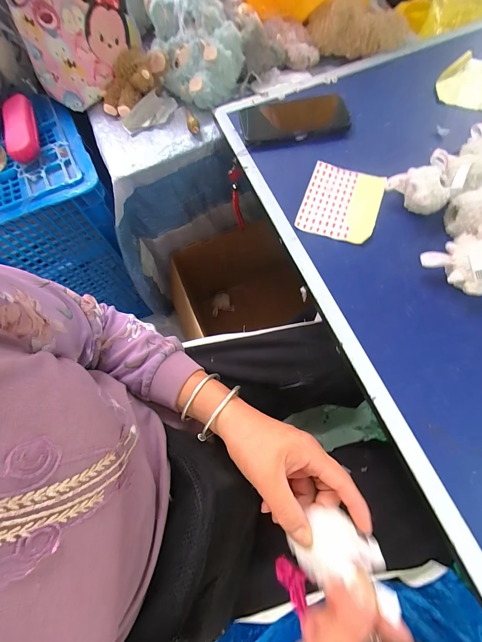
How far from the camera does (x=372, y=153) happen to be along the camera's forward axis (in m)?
0.421

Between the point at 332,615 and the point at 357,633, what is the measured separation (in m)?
0.018

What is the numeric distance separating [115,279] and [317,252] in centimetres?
54.3

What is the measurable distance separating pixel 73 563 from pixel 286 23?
80.6 centimetres

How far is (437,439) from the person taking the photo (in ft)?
0.912

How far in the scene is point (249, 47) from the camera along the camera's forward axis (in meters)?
0.493

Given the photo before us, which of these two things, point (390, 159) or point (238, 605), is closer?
point (238, 605)

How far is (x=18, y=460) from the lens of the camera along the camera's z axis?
168mm

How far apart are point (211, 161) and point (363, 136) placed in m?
0.256

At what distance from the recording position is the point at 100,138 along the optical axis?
48.6cm

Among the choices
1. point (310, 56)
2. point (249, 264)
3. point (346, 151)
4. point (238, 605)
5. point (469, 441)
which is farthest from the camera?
point (249, 264)

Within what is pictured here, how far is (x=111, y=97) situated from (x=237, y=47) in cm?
23.3

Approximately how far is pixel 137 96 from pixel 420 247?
522mm

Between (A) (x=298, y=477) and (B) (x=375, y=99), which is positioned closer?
(A) (x=298, y=477)

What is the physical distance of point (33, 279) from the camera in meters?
0.279

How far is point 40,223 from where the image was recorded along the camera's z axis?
1.575 feet

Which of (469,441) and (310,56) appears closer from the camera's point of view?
(469,441)

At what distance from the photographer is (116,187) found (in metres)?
0.476

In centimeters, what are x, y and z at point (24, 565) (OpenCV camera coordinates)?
(-12.2, 13.8, 15.5)

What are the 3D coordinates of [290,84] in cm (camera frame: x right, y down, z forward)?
(8.8, -41.6, 48.2)

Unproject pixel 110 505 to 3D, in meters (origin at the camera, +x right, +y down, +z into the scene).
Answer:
(-0.099, 0.140, 0.208)

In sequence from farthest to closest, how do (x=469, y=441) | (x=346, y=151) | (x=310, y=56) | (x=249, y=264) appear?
(x=249, y=264) > (x=310, y=56) > (x=346, y=151) > (x=469, y=441)

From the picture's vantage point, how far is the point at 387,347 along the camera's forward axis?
30.4 cm
